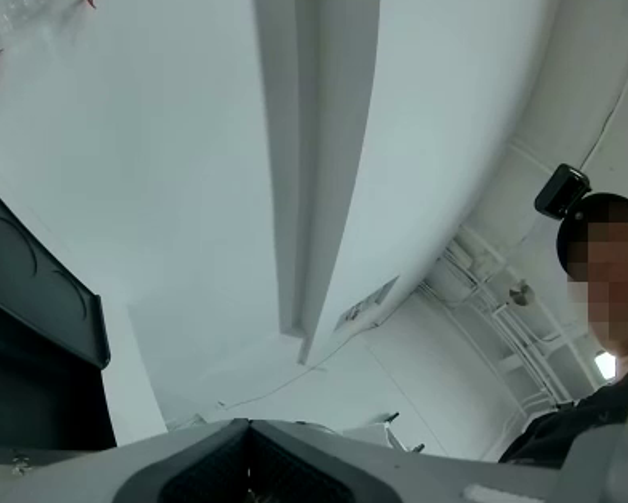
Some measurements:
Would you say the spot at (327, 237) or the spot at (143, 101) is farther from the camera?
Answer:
spot at (327, 237)
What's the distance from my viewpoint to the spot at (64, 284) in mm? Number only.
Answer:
213
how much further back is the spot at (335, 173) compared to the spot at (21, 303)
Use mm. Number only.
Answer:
572
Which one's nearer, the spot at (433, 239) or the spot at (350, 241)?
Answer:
spot at (350, 241)
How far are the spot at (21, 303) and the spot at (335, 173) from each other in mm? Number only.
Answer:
705
